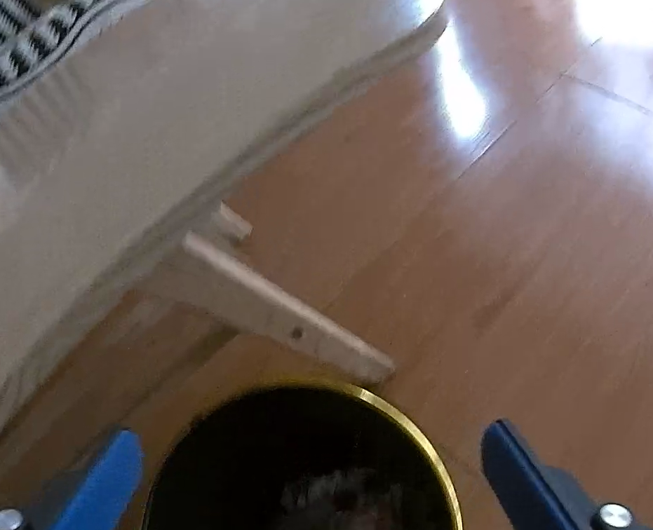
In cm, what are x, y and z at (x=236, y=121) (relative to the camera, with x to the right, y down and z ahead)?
(-4.3, -7.1, 20.1)

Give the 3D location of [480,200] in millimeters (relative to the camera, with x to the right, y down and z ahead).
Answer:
(271, -119, 723)

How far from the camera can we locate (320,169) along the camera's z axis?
880 mm

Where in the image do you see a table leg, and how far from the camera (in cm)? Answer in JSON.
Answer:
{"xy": [283, 320], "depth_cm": 39.8}

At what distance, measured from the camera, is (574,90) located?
825mm

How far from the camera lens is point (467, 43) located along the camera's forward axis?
1.030m

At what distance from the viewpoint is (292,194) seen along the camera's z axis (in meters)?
0.859

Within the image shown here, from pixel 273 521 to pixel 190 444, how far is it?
0.179 meters

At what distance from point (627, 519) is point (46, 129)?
1.523 feet

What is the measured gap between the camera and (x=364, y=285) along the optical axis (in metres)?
0.690

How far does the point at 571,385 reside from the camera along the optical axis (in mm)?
506

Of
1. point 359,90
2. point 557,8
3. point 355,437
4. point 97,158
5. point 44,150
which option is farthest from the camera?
point 557,8

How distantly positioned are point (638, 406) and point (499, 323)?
0.248 meters

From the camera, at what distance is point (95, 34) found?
2.839 feet

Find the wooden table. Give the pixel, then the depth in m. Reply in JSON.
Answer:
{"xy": [143, 131], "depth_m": 0.235}

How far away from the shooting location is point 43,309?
173 mm

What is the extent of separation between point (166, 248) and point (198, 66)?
161 mm

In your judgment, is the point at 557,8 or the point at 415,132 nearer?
the point at 415,132

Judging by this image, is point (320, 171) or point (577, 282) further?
point (320, 171)
